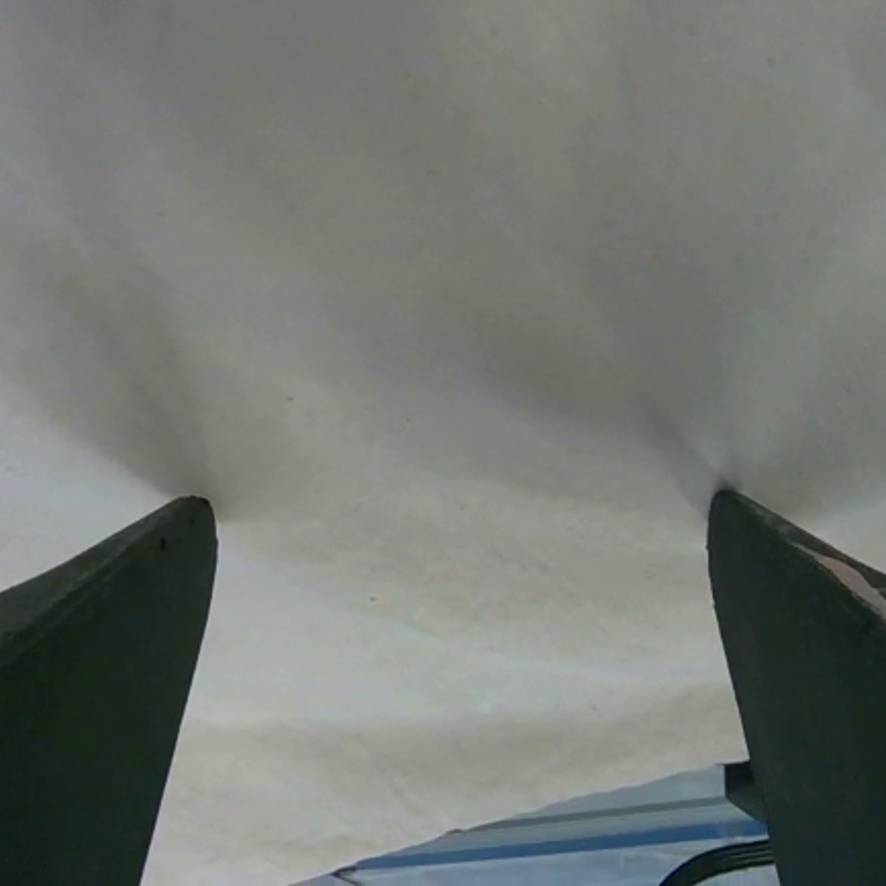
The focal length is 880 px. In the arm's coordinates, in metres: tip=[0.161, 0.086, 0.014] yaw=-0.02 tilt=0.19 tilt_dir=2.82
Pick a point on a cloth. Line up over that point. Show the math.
Cloth: at (433, 231)
Spot straight below the gripper: (462, 489)
Gap right in the picture ≈ -0.003 m
Gap up in the picture ≈ 0.055 m
Picture right, in the arm's axes = (cos(yaw), sin(yaw)) = (cos(-0.02), sin(-0.02)) = (1.000, -0.020)
Picture up, in the arm's axes = (-sin(yaw), cos(yaw)) = (0.020, 1.000)
Move = gap right × picture right + gap up × picture up = -0.003 × (1.000, -0.020) + 0.055 × (0.020, 1.000) = (-0.002, 0.055) m
Target = tip + move = (0.161, 0.086) + (-0.002, 0.055) = (0.159, 0.141) m
Length of the move = √((-0.002)² + 0.055²) = 0.055 m
Lined up to begin with (within 0.02 m)? 0.055 ≥ 0.02, so no
